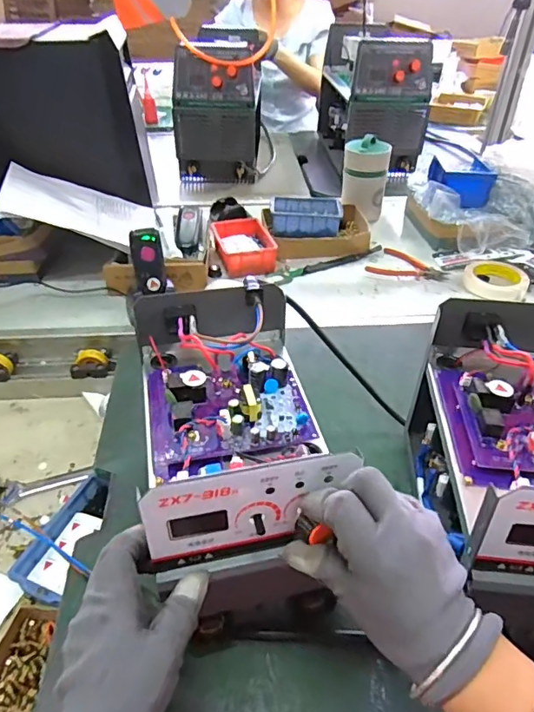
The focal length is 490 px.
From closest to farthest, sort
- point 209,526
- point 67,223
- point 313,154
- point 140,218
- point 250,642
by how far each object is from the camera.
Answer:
1. point 209,526
2. point 250,642
3. point 67,223
4. point 140,218
5. point 313,154

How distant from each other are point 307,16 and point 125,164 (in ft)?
3.869

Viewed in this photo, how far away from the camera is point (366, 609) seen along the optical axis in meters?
0.279

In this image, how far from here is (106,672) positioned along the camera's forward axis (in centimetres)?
26.9

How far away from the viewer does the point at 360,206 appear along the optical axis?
1.071m

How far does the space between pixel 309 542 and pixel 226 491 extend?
0.064 metres

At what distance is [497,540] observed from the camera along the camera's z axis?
325mm

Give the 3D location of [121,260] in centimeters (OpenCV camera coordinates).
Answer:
(-25.5, -16.8, 85.7)

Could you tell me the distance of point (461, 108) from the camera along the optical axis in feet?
5.776

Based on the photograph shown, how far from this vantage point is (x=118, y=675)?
26.7 centimetres

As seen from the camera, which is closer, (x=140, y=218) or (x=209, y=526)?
(x=209, y=526)

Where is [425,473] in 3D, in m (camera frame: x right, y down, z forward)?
(0.170, 0.126, 0.523)

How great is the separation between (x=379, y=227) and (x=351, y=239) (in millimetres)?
255

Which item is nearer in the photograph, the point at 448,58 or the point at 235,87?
the point at 235,87

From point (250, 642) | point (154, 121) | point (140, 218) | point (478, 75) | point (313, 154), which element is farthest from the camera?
point (478, 75)

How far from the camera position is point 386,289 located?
0.877 metres

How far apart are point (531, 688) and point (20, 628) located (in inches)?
17.77

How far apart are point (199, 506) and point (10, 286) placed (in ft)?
2.400

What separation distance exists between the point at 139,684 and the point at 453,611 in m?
0.178

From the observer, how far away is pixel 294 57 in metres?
1.621

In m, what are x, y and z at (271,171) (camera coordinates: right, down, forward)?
(0.012, -0.513, 1.364)

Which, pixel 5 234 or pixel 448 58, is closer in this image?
pixel 5 234

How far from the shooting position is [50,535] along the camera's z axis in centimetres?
54.4
